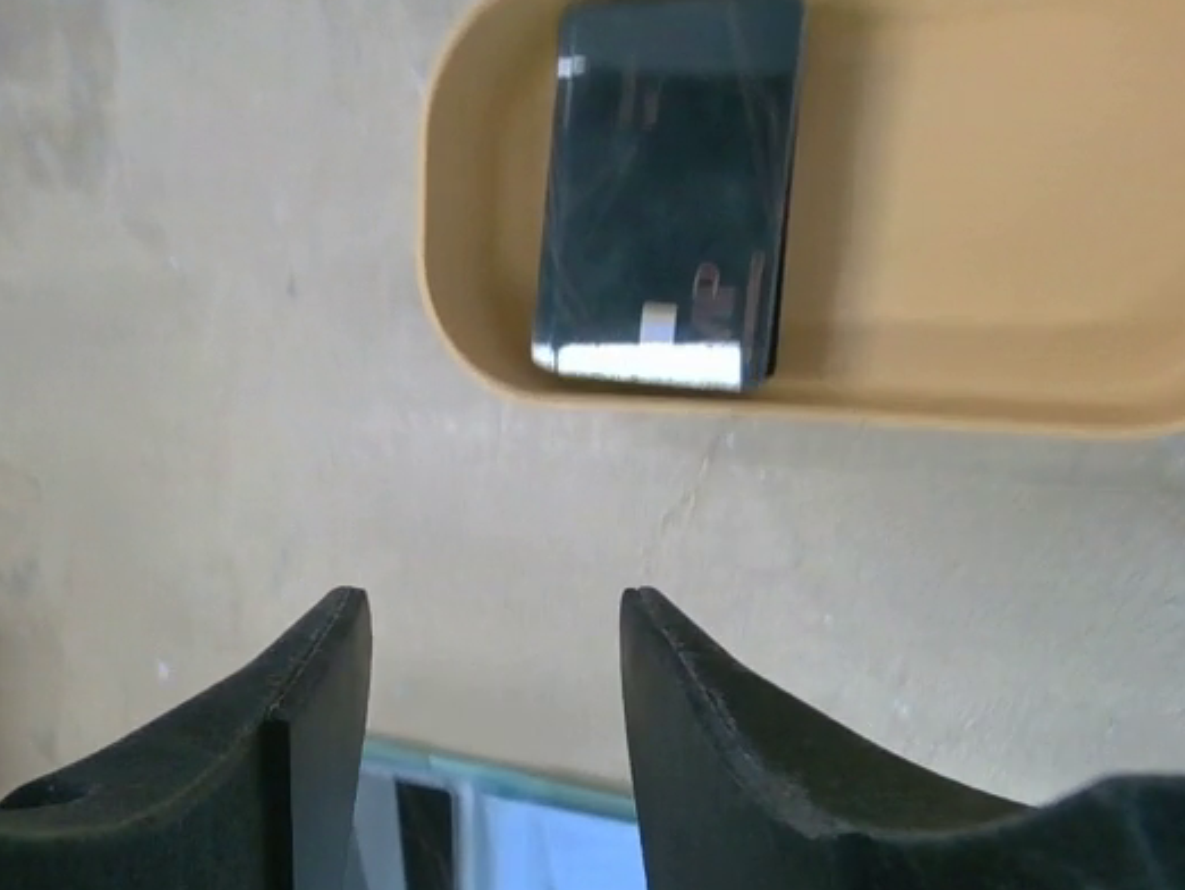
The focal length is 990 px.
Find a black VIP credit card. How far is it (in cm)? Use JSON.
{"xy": [675, 98], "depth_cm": 22.3}
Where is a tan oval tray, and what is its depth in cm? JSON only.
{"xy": [1111, 116], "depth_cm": 20.6}
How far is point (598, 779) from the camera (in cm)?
29.1
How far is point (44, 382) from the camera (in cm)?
38.5
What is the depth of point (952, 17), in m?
0.217
